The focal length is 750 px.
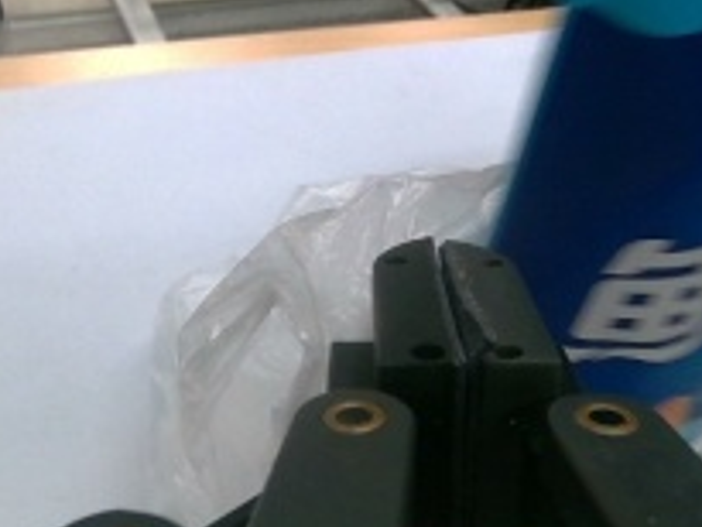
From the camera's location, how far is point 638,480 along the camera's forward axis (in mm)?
65

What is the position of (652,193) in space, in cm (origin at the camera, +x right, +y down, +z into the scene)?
(5.5, -1.3, 13.4)

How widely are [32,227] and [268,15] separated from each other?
161.0 centimetres

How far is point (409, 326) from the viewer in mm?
93

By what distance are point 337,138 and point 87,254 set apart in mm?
154

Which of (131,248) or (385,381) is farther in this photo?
(131,248)

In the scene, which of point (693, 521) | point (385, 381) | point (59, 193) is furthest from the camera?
point (59, 193)

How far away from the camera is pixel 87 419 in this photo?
0.280m

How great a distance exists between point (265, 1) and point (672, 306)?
1.875 metres

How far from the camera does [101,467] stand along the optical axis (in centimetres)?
26.7

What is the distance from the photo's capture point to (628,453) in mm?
69

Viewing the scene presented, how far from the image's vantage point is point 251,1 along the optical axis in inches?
73.91

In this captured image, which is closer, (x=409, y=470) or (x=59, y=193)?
(x=409, y=470)

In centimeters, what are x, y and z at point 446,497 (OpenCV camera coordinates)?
(1.2, 2.8, 8.7)

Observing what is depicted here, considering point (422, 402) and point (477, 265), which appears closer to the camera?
point (422, 402)

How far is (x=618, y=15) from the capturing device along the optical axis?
4.51 inches

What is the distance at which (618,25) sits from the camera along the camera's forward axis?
11.5 cm

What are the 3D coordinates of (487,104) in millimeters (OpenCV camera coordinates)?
(87, -99, 472)

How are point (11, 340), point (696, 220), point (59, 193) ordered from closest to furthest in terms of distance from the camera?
point (696, 220), point (11, 340), point (59, 193)

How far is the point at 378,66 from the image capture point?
0.484 m

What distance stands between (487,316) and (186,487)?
18.9 centimetres

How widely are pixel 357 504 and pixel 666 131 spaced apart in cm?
9.3

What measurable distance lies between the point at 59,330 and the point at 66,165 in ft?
0.346
